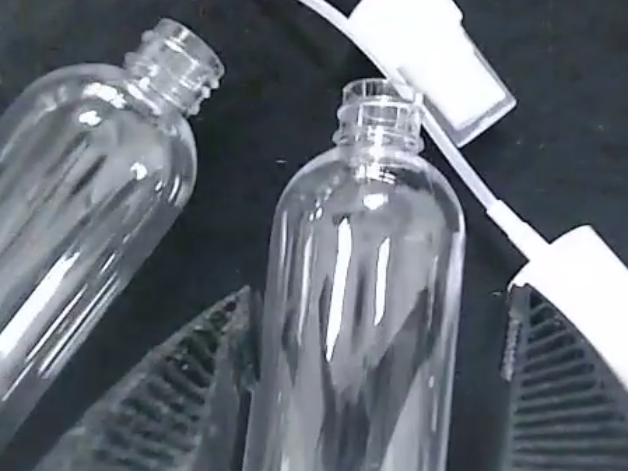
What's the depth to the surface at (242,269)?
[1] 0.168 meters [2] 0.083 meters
1
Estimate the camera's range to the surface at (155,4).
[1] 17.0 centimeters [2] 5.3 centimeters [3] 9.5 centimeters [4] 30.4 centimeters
1
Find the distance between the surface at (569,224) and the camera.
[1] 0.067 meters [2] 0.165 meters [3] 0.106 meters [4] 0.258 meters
2
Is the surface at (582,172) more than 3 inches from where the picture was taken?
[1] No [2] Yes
2
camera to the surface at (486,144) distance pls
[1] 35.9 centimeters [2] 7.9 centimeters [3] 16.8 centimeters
3
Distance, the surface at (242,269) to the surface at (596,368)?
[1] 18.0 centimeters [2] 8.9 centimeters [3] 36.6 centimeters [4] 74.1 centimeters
2
